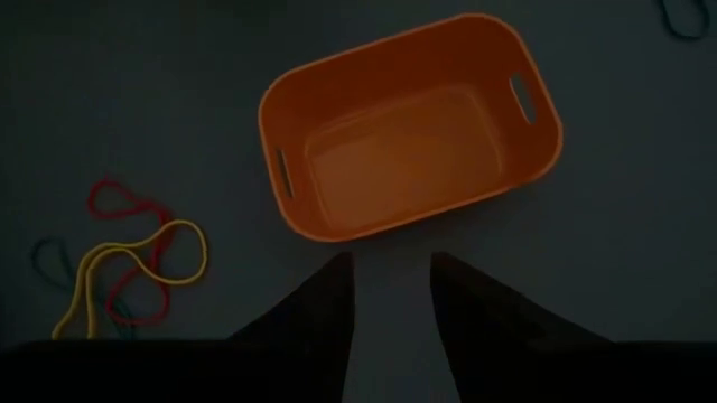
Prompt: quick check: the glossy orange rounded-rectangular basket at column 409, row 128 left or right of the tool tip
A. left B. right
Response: B

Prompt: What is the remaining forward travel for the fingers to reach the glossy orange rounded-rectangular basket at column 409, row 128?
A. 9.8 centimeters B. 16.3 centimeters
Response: B

